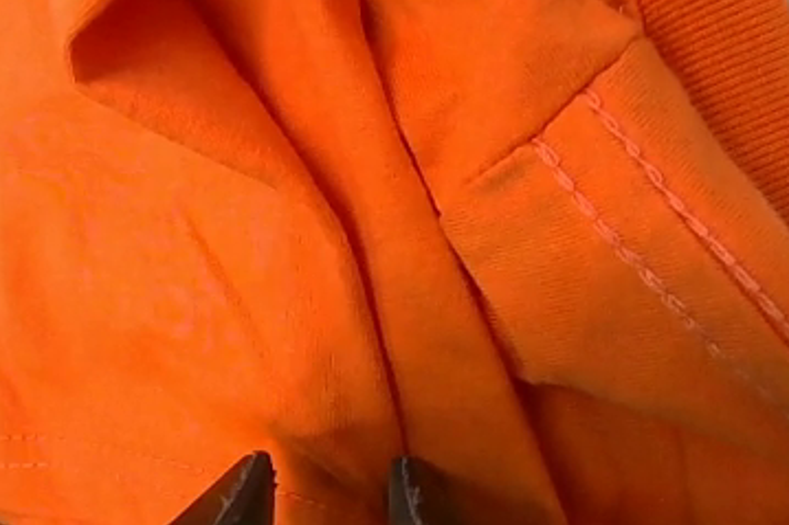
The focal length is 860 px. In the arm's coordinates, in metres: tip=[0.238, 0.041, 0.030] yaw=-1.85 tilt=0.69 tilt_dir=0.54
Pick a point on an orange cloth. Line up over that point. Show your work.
Orange cloth: at (84, 69)
Spot straight below the gripper: (338, 467)
Error right in the picture ≈ -0.020 m
Error up in the picture ≈ 0.068 m
Picture right, in the arm's axes = (cos(yaw), sin(yaw)) = (cos(-1.85), sin(-1.85)) = (-0.276, -0.961)
Picture up, in the arm's axes = (-sin(yaw), cos(yaw)) = (0.961, -0.276)
Move = error right × picture right + error up × picture up = -0.020 × (-0.276, -0.961) + 0.068 × (0.961, -0.276) = (0.071, 0.000) m
New position = tip + move = (0.238, 0.041) + (0.071, 0.000) = (0.309, 0.041) m
Length of the move = √(0.071² + 0.000²) = 0.071 m
Lined up to begin with (within 0.02 m)? 0.071 ≥ 0.02, so no
